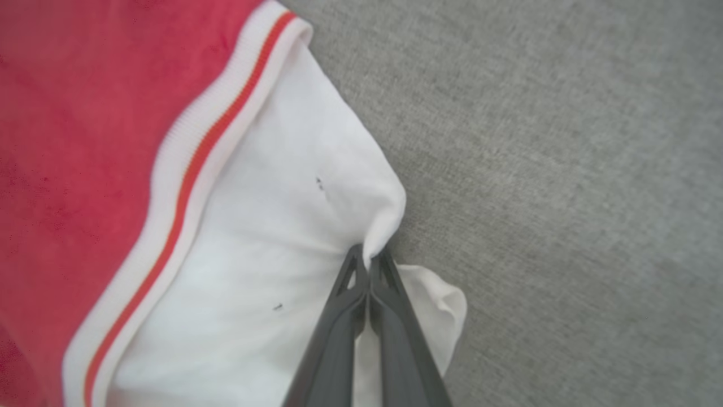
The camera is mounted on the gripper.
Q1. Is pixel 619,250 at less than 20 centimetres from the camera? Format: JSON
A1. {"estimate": true}

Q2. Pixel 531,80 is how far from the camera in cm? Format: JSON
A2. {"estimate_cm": 7.6}

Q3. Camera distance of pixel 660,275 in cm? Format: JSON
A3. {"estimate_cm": 7.6}

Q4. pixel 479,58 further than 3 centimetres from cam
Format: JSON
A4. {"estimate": true}

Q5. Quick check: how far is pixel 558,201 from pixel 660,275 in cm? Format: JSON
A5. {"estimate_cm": 3.6}

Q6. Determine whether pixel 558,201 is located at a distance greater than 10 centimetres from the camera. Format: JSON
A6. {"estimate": false}

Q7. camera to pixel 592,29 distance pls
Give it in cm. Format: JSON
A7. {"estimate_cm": 7.3}

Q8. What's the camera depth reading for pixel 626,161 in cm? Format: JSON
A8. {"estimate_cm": 7.4}

